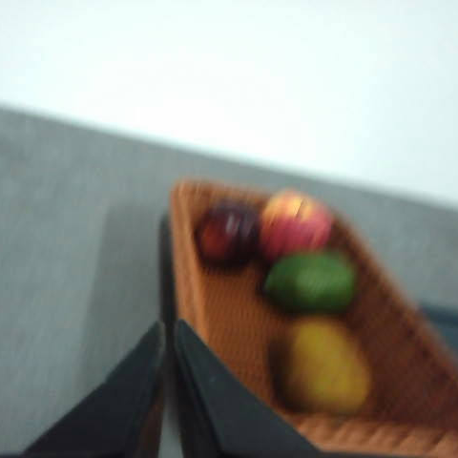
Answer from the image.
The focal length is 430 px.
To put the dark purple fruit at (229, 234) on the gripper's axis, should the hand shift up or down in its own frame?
It's down in the gripper's frame.

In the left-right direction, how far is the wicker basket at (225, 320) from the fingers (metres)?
It comes to 0.045 m to the right.

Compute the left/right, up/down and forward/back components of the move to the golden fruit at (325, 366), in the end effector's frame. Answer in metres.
The fingertips will meet the golden fruit at (325, 366) after a gripper-frame move of 0.098 m to the right, 0.108 m down and 0.124 m forward.

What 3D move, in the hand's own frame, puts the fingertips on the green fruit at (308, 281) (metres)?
It's 0.114 m to the right, 0.096 m down and 0.219 m forward.

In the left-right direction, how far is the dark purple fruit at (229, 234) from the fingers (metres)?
It comes to 0.053 m to the right.

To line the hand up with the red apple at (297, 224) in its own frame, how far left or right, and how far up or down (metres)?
The sideways and vertical offset from the gripper's axis to the red apple at (297, 224) is 0.117 m to the right and 0.066 m down.

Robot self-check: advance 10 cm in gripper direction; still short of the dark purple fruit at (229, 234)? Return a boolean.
True

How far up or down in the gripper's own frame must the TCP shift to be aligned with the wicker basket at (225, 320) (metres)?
Go 0.128 m down.

